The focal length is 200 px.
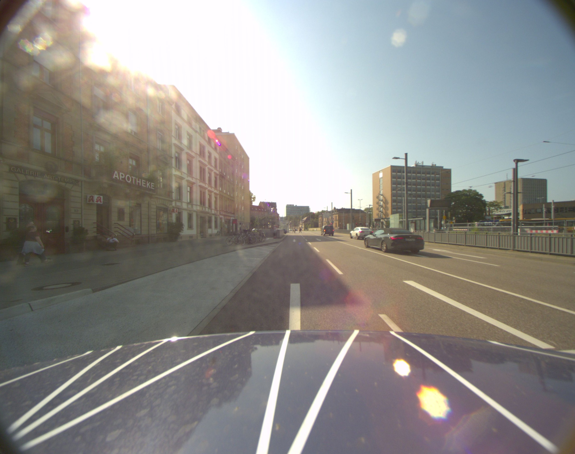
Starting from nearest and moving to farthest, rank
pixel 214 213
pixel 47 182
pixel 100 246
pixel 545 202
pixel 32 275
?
1. pixel 32 275
2. pixel 47 182
3. pixel 100 246
4. pixel 214 213
5. pixel 545 202

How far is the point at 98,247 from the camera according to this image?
45.4 ft

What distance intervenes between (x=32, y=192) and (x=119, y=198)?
4.96 metres

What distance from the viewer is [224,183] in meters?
38.4

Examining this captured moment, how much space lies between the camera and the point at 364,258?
992cm

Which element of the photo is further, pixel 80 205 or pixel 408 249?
pixel 80 205

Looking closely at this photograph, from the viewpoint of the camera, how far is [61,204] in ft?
38.2

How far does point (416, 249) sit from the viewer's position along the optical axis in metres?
9.54

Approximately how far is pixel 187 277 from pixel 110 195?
12893mm

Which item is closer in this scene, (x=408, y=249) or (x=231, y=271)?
(x=231, y=271)

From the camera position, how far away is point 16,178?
9536 mm

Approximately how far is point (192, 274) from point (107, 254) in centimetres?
902

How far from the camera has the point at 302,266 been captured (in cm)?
854

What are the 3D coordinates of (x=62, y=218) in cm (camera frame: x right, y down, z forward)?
(-1313, -65, 1170)

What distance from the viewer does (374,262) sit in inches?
345

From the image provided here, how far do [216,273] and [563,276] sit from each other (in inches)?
446

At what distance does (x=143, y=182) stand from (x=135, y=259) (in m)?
8.75

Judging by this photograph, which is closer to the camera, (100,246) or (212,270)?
(212,270)

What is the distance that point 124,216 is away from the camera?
51.7ft

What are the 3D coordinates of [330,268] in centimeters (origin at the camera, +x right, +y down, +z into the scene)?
(166, 156, 803)

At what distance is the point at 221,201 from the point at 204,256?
28.9 m

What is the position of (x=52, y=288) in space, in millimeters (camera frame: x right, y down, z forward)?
(-6171, 1554, 5277)

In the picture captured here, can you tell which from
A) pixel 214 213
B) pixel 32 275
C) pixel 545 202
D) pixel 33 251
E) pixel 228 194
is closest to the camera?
pixel 32 275
